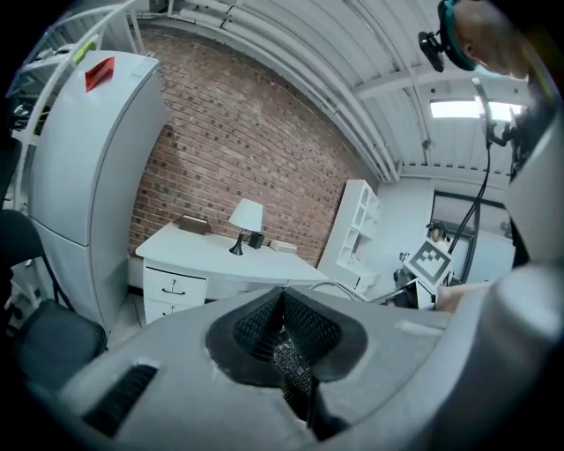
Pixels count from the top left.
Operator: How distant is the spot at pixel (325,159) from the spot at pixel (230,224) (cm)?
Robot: 138.1 cm.
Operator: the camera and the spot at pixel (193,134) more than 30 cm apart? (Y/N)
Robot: Y.
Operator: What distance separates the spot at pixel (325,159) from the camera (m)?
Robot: 1.578 m.
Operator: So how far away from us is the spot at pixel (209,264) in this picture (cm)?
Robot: 58.3 cm.
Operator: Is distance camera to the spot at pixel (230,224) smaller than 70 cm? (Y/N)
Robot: N.
